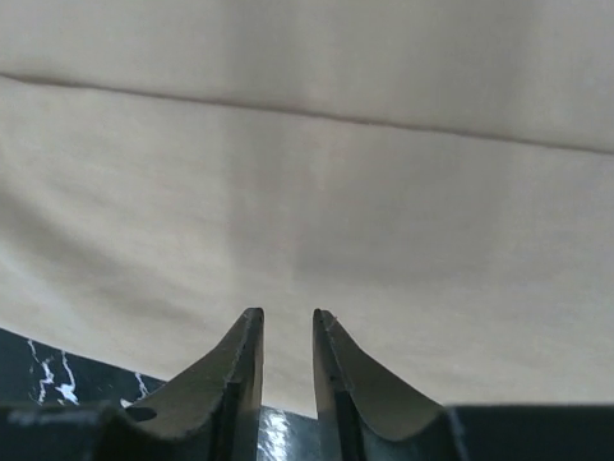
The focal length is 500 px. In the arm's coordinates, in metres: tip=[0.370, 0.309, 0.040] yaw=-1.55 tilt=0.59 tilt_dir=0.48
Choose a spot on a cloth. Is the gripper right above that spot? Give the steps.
Cloth: pixel (106, 225)
Spot straight below the gripper: (306, 292)
Gap right in the image ~ -0.074 m
Gap up in the image ~ 0.019 m
Image right, in the arm's axes = (cos(yaw), sin(yaw)) = (cos(-1.55), sin(-1.55)) = (0.021, -1.000)
Image up, in the arm's axes = (-sin(yaw), cos(yaw)) = (1.000, 0.021)
Move = gap right * image right + gap up * image up = -0.074 * (0.021, -1.000) + 0.019 * (1.000, 0.021) = (0.017, 0.074) m
Goal = tip + move = (0.370, 0.309) + (0.017, 0.074) = (0.387, 0.383) m
Distance to move = sqrt(0.017**2 + 0.074**2) = 0.076 m
Lined up (within 0.02 m)? 0.076 >= 0.02, so no
